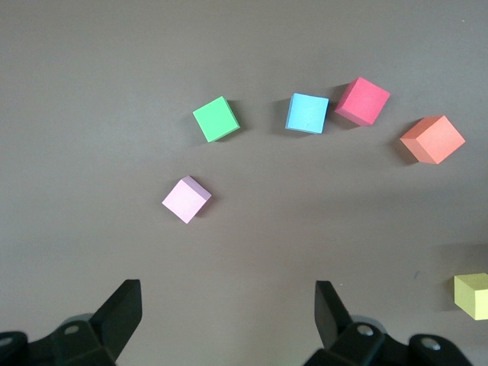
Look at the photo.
Seen from the camera, would moving rightward make the gripper's sideways miss of the pink cube at x=187, y=198 worse?
Answer:
yes
If y grows downward from the top of the photo, does the pink cube at x=187, y=198 have a bigger y than the green block at x=215, y=119?
Answer:
yes
